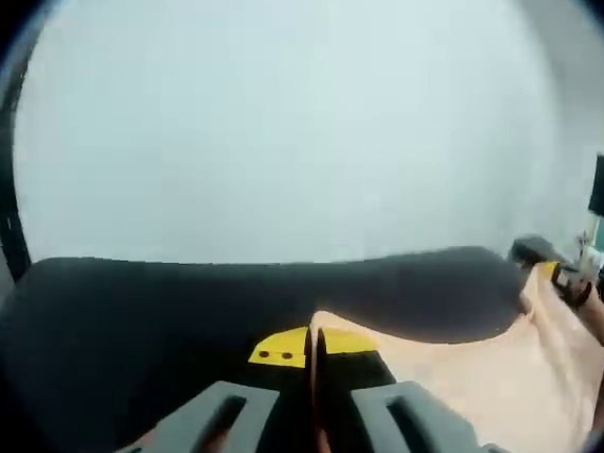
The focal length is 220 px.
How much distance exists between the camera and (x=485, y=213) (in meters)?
0.543

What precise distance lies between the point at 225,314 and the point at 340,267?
0.232 m

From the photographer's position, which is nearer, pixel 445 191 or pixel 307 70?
pixel 307 70

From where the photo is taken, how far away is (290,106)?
28.0 cm

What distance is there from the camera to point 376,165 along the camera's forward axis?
35.9 centimetres

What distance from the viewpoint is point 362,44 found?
0.857 feet

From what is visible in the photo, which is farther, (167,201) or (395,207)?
(395,207)

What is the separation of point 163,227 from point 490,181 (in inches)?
32.65

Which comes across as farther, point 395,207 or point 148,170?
point 395,207

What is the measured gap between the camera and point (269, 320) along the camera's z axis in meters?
0.241

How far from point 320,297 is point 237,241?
0.499 feet

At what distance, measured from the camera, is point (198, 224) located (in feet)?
1.003

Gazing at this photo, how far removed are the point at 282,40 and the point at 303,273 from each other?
36.3cm

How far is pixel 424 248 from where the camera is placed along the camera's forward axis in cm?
49.4

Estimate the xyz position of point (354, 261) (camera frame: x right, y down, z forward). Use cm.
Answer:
(10.2, 6.9, 42.8)

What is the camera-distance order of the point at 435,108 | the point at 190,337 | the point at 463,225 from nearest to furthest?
the point at 190,337
the point at 435,108
the point at 463,225

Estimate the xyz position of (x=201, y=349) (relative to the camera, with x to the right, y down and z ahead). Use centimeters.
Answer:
(-10.0, 11.8, 17.7)

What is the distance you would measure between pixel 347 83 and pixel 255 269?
32.5cm

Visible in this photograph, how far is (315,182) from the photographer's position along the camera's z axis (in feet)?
1.110

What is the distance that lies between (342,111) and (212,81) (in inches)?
7.73

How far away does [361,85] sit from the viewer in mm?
293

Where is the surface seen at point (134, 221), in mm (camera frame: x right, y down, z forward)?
(-255, -9, 267)

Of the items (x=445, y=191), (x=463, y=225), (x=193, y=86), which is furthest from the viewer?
(x=463, y=225)
